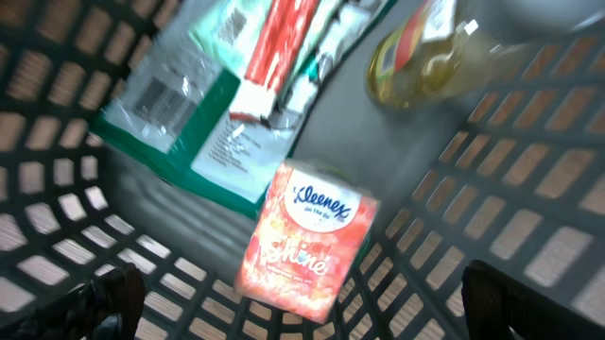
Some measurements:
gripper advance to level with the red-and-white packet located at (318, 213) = 0.056m
